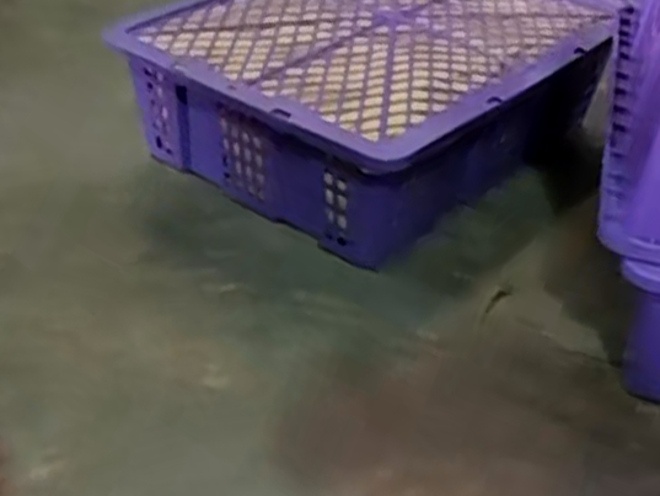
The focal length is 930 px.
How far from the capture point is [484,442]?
63.7 centimetres

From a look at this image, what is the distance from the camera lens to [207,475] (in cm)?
59.8

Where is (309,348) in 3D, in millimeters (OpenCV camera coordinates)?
(-16, 75, 699)

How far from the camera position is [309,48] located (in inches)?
33.36

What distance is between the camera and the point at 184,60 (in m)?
0.81

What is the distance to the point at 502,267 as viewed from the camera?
79.0cm

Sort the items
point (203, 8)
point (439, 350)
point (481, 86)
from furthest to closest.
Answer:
1. point (203, 8)
2. point (481, 86)
3. point (439, 350)

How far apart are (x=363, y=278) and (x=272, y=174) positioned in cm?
12.2

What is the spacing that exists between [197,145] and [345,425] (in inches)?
13.34

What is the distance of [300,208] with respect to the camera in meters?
0.81

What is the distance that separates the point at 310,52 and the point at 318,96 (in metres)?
0.09

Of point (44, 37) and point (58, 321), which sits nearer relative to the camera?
point (58, 321)

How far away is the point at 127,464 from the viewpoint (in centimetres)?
60.1

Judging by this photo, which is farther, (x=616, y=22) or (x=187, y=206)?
(x=616, y=22)

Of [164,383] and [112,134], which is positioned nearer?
[164,383]

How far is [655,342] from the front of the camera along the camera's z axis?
646mm

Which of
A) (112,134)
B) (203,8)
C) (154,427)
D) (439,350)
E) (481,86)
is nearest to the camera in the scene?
(154,427)

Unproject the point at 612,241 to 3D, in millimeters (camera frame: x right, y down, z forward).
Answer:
(188, -4, 614)

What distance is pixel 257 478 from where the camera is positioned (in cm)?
60.0

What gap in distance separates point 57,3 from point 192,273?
25.64 inches

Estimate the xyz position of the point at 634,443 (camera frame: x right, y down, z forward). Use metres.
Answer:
(0.211, 0.135, 0.642)

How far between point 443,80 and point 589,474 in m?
0.35

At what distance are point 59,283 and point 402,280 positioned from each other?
0.903ft
